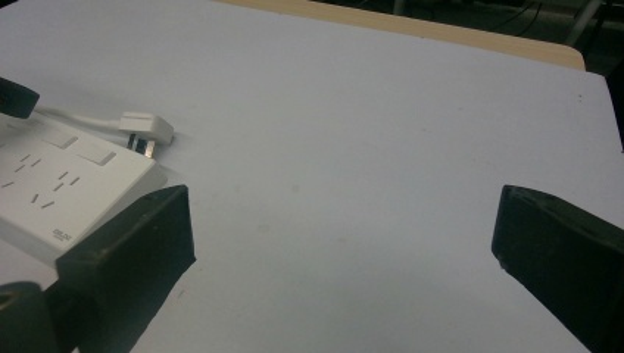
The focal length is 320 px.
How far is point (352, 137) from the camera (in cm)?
30.3
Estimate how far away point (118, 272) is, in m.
0.059
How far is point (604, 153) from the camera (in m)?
0.285
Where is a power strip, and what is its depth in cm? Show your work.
Position in the image: (74, 178)
Opposite edges: (39, 257), (88, 134)
Apparent size = sqrt((88 - 39)**2 + (257 - 134)**2) = 132 px
Physical size ~ 10.8 cm
Distance = focal length * physical size / apparent size = 320 * 10.8 / 132 = 26.2 cm
